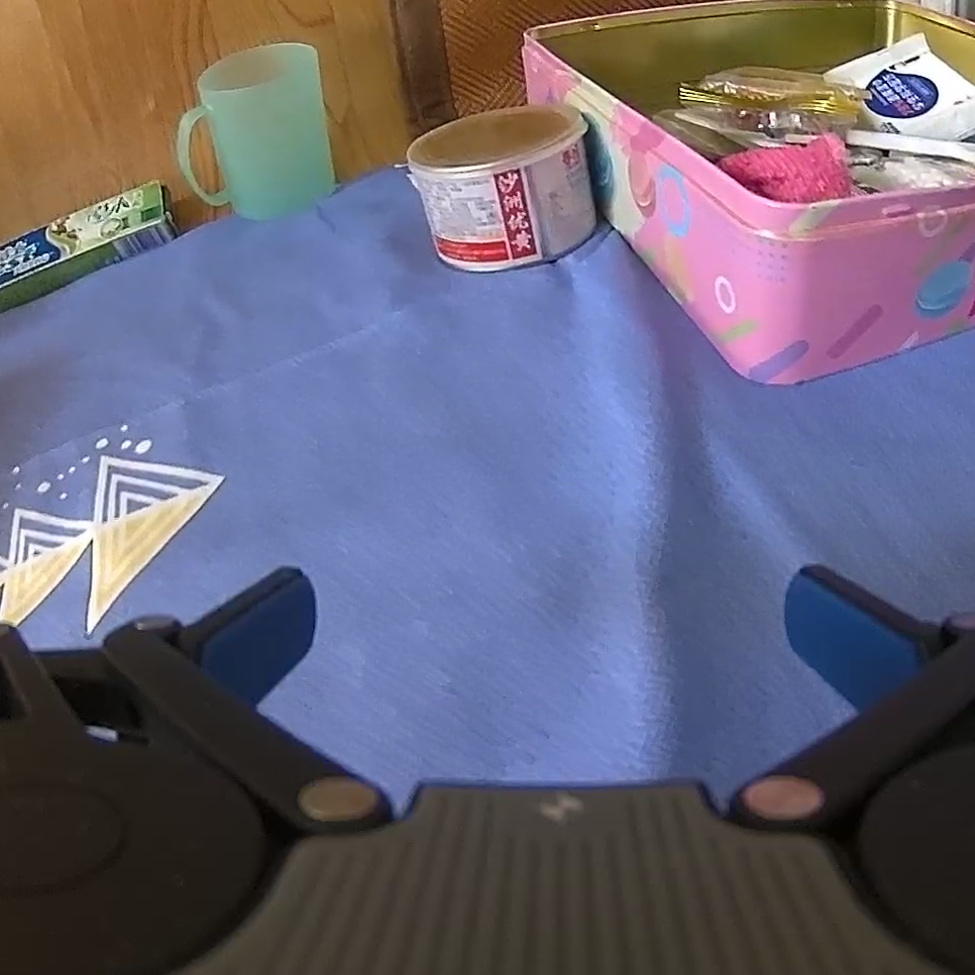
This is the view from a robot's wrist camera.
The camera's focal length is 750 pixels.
Would the mint-green mug mostly fit inside a crop of the image's left half? Answer in JSON.
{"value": "yes"}
Is the horizontal gap from the mint-green mug to the left edge bigger than half the image width? Answer in JSON.
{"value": "no"}
If the photo were mistakenly rotated 180 degrees and then flipped top-to-bottom, which side of centre would the pink tin at (796, 295) be on, left or right? Answer in JSON.
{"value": "left"}
